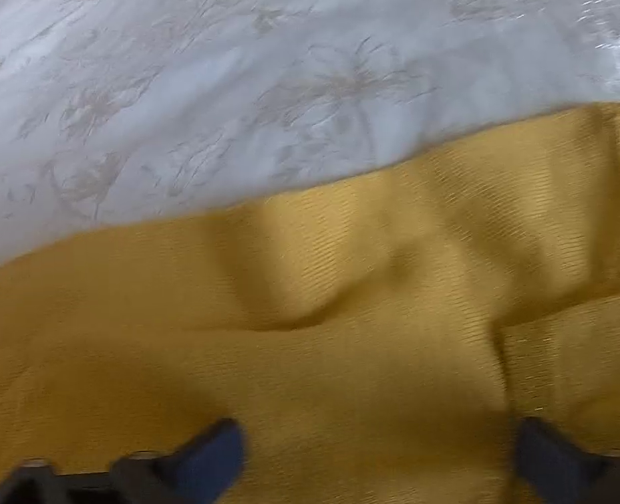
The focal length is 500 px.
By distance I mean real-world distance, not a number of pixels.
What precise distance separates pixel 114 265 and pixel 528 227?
0.495 ft

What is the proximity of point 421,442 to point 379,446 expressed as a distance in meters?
0.011

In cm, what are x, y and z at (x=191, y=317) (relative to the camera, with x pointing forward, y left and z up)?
(15.8, 3.9, -2.0)

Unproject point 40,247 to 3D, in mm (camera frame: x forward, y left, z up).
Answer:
(216, 131, 6)

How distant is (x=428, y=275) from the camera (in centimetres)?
14.8

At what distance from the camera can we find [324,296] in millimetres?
148

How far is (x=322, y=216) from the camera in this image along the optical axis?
15.8 centimetres

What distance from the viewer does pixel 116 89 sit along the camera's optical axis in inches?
11.32

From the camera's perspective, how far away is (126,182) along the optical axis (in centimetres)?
22.0

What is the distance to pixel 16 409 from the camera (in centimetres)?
16.8

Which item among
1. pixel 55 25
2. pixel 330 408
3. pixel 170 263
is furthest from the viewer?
pixel 55 25

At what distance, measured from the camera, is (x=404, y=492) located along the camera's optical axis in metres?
0.118

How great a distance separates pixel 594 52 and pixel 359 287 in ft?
0.494

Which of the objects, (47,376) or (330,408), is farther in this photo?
(47,376)

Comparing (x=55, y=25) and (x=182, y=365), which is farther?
(x=55, y=25)

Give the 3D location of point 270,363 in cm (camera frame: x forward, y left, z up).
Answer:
(13.9, 1.2, -3.1)

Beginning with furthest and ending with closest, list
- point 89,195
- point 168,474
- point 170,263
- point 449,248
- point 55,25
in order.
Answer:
point 55,25 → point 89,195 → point 170,263 → point 449,248 → point 168,474

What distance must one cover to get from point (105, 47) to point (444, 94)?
0.933 feet

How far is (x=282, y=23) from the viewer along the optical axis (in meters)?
0.260

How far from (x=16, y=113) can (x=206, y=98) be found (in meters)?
0.218

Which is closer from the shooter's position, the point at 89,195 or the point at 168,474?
the point at 168,474

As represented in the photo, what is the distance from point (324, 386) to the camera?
135 millimetres

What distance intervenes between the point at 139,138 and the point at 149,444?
0.156m
